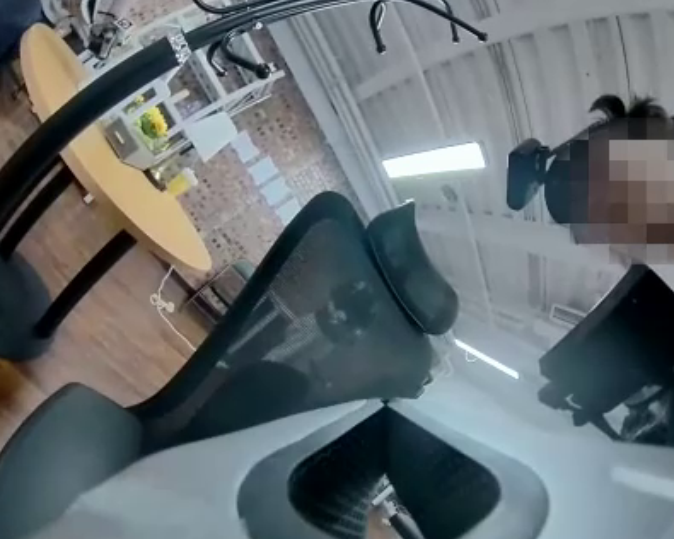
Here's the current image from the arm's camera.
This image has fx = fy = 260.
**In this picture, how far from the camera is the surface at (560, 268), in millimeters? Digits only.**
1735

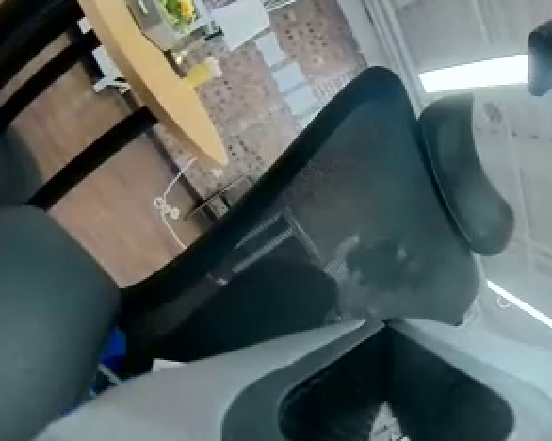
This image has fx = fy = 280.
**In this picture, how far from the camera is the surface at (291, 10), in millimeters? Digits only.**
2207

